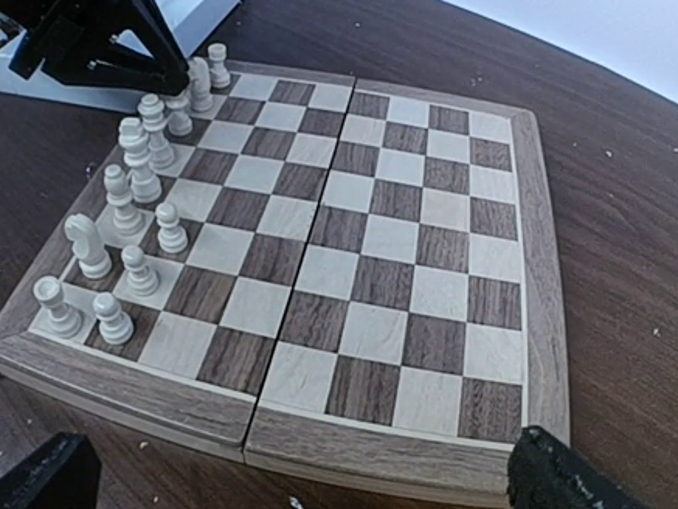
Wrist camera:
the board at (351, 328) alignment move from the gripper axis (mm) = right 26, then down 73
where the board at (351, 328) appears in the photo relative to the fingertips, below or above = above
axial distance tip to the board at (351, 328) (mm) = 133
